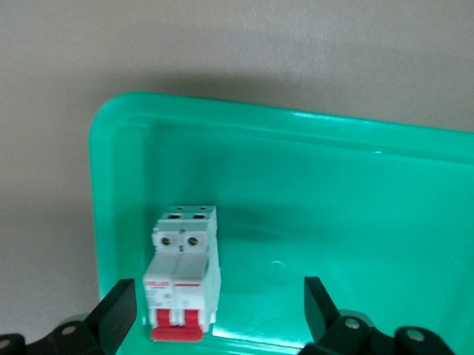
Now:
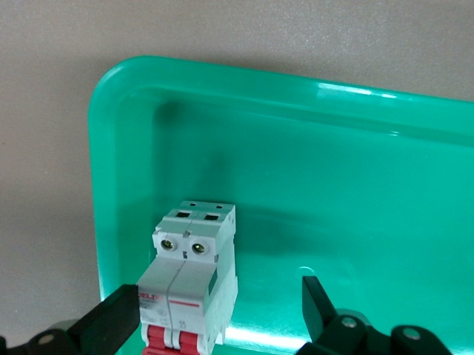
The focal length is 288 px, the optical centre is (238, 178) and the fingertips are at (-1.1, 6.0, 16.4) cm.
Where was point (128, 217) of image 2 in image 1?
[123, 221]
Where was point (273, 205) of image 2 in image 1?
[249, 205]
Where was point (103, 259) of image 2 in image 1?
[102, 259]
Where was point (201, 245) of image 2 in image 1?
[195, 238]
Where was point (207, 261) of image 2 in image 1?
[201, 251]
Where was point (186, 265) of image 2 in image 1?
[183, 257]
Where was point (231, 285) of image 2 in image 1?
[216, 273]
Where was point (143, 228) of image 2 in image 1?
[136, 231]
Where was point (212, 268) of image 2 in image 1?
[205, 257]
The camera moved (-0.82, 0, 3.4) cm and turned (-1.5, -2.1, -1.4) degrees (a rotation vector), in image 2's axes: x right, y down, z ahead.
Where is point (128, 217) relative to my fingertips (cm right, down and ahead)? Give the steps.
Same point in image 1: (123, 221)
Lens distortion: small
Without the rotation = (123, 221) rotated by (1.5, 2.1, 1.4) degrees = (135, 210)
Shift in x = 135 − 128 = 7 px, too small to triangulate
Depth ≈ 17.9 cm
Right of the camera = (x − centre x) × depth ÷ focal length = (128 − 238) × 17.9 ÷ 288 = -6.8 cm
Down from the camera = (y − centre y) × depth ÷ focal length = (217 − 178) × 17.9 ÷ 288 = 2.4 cm
From the fingertips = (right, down, depth) − fingertips = (-6.8, 2.4, 17.9) − (-1.1, 6.0, 16.4) = (-5.7, -3.6, 1.5) cm
Would closing now pinch that exact spot? no
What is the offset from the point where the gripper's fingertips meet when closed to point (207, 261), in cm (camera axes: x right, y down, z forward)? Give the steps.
Same point in image 1: (201, 251)
Lens distortion: too large to triangulate
Depth ≈ 15.2 cm
Right of the camera = (x − centre x) × depth ÷ focal length = (207 − 238) × 15.2 ÷ 288 = -1.6 cm
Down from the camera = (y − centre y) × depth ÷ focal length = (261 − 178) × 15.2 ÷ 288 = 4.4 cm
From the fingertips = (right, down, depth) − fingertips = (-1.6, 4.4, 15.2) − (-1.1, 6.0, 16.4) = (-0.5, -1.6, -1.2) cm
Would closing now pinch that exact spot? maybe
